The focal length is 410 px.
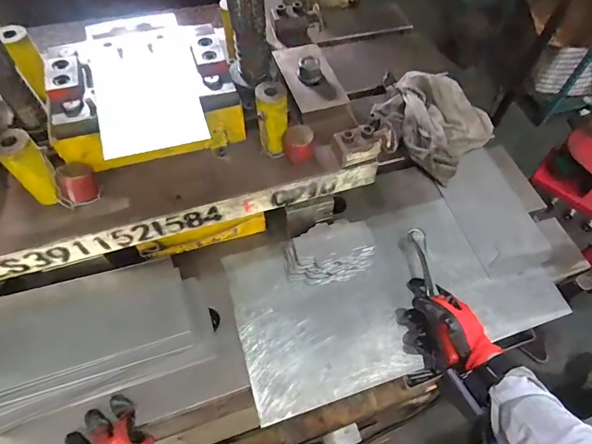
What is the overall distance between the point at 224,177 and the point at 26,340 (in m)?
0.34

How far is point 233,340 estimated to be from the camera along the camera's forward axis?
58.8 centimetres

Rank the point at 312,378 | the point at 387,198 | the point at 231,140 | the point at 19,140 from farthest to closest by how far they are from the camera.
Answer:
the point at 387,198, the point at 231,140, the point at 312,378, the point at 19,140

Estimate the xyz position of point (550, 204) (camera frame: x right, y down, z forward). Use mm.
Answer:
(764, -52, 1157)

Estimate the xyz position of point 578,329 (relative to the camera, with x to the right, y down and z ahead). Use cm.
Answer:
(103.7, 39.2, 138.7)

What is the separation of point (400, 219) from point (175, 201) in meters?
0.37

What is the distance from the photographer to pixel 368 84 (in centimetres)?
90.8

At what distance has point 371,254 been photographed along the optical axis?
2.067ft

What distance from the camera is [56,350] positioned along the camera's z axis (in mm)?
569

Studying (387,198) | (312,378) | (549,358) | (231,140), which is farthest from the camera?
(549,358)

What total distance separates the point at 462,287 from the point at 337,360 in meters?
0.23

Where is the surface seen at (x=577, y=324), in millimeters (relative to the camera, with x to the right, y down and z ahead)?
(1027, 374, 1382)

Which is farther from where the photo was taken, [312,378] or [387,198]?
[387,198]

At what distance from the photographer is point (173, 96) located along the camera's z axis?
548mm

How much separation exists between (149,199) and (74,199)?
8.7cm

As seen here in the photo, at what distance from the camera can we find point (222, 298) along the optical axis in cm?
62.6

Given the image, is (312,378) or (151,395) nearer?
(312,378)

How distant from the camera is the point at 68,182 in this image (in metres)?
0.52

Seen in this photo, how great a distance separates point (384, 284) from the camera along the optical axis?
632 mm

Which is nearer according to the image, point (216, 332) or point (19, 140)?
point (19, 140)

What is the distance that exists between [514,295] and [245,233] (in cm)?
44.0

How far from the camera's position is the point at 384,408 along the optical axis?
1287 mm

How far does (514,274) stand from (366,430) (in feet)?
2.88
